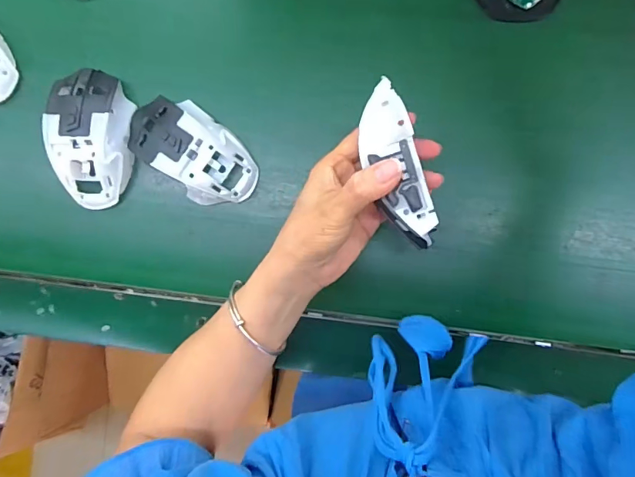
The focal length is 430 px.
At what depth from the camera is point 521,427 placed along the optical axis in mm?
270

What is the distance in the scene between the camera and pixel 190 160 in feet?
1.18

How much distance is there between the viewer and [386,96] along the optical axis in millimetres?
277

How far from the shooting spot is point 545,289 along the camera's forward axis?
40.9 cm

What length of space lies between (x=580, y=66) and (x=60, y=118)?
447 mm

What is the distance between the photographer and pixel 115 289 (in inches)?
15.88

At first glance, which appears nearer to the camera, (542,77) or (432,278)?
(542,77)

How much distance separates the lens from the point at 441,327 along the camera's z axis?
0.35 metres

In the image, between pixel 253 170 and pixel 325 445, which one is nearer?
pixel 325 445

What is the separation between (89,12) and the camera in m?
0.40

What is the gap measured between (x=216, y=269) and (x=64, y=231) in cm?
15.0

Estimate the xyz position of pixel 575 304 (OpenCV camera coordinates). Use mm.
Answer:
(235, 60, 393)

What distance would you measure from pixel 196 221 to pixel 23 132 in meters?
0.18

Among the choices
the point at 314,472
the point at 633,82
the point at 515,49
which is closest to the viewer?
the point at 314,472

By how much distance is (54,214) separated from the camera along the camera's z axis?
1.341 feet

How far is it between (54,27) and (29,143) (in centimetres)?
11.3

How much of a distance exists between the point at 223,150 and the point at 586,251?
1.089ft

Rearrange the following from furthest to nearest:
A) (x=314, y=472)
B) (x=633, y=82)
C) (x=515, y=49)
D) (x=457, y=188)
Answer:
1. (x=457, y=188)
2. (x=515, y=49)
3. (x=633, y=82)
4. (x=314, y=472)

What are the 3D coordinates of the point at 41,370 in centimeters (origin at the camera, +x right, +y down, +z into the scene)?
(-48.5, 23.3, 75.9)

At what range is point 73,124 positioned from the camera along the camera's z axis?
1.173 feet

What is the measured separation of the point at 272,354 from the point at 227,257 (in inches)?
3.95

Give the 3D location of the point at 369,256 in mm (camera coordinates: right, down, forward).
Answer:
(56, 19, 464)

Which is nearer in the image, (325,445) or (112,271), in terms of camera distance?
(325,445)
